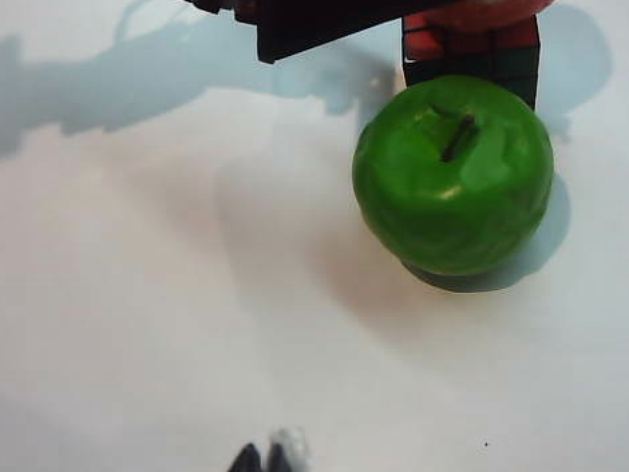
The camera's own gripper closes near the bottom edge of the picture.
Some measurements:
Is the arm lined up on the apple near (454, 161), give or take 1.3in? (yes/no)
No

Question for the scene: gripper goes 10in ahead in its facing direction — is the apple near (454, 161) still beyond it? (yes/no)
No

